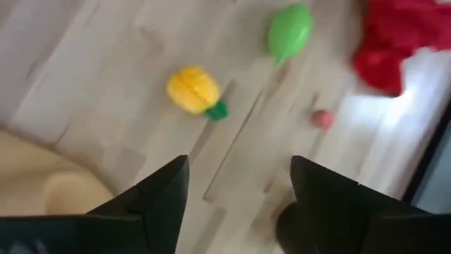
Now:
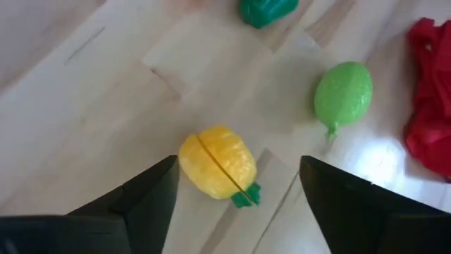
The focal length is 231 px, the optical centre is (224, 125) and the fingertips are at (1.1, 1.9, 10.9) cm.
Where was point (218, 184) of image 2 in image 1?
[193, 103]
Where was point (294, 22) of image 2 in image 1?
out of view
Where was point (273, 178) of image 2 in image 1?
[240, 99]
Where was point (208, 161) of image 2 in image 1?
[185, 89]
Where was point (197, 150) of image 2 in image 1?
[177, 83]
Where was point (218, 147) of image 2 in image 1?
[191, 78]
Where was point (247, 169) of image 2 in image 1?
[212, 91]
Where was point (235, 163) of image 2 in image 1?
[203, 88]
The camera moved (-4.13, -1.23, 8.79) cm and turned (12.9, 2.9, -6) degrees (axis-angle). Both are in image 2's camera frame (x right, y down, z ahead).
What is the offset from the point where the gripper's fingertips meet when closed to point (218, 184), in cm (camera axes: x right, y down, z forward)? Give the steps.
In image 1: (193, 103)
Lens distortion: small
Without the rotation = (193, 103) rotated by (-12.9, -2.9, 6) degrees = (181, 151)
Disparity in x = 181 - 218 = -37 px
Pixels from centre = 181 - 224 = -43 px
Depth = (focal length * move right - pixels from centre * move ahead) / disparity = (231 * (-4.13) - (-43) * 8.79) / (-37) = (-954.03 - (-377.97)) / (-37) = -576.06 / (-37) = 15.6 cm
Right of the camera = (x - centre x) * depth / focal length = (218 - 224) * 15.6 / 231 = -0.4 cm
Down from the camera = (y - centre y) * depth / focal length = (184 - 125) * 15.6 / 231 = 4.0 cm
Offset = (right, down, depth) - fingertips = (-0.4, 4.0, 15.6) - (1.1, 1.9, 10.9) = (-1.5, 2.1, 4.7) cm
Between the fingers? no
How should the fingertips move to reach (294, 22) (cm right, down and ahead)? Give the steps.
In image 1: out of view, so can't triangulate
Estimated depth: about 23.8 cm
Right of the camera = (x - centre x) * depth / focal length = (294 - 224) * 23.8 / 231 = 7.2 cm
Down from the camera = (y - centre y) * depth / focal length = (22 - 125) * 23.8 / 231 = -10.6 cm
Offset = (right, down, depth) - fingertips = (7.2, -10.6, 23.8) - (1.1, 1.9, 10.9) = (6.1, -12.5, 12.9) cm
Between the fingers? no
